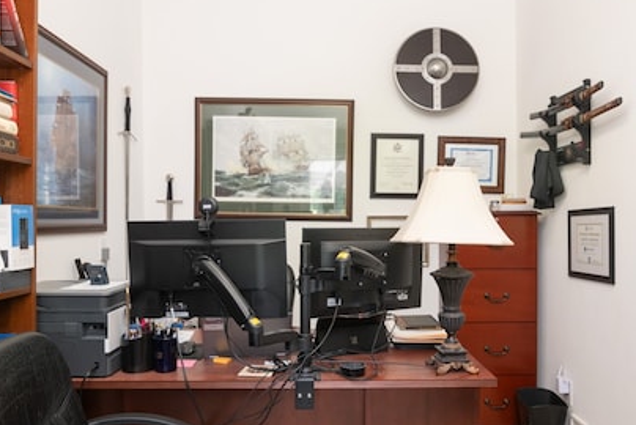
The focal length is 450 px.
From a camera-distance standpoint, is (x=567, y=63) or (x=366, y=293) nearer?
(x=366, y=293)

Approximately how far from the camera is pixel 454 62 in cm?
315

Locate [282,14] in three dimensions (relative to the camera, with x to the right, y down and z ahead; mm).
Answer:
(-244, -1399, 3221)

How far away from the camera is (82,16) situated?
8.11ft

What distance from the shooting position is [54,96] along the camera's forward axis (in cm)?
222

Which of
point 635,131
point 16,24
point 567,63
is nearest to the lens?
point 16,24

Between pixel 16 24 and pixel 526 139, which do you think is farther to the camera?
pixel 526 139

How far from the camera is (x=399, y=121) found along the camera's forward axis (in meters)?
3.21

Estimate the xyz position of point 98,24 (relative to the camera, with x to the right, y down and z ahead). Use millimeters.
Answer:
(-1247, -1073, 2634)

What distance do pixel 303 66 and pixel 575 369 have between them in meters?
2.55

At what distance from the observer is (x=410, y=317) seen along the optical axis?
217 centimetres

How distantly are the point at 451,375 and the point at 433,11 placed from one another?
2.59 metres

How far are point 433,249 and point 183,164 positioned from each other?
1.86 meters

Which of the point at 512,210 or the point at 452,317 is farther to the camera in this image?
the point at 512,210

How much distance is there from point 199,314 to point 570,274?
2016 millimetres

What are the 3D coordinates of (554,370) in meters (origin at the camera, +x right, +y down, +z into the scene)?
(1.40, 0.93, 2.62)

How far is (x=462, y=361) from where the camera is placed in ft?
5.43

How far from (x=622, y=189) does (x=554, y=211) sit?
63cm

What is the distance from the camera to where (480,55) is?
10.5 ft

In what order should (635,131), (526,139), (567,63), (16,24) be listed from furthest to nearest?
(526,139) > (567,63) > (635,131) > (16,24)

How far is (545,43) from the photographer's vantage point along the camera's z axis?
9.11ft

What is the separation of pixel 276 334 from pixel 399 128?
205 centimetres

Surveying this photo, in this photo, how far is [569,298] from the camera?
8.22 feet
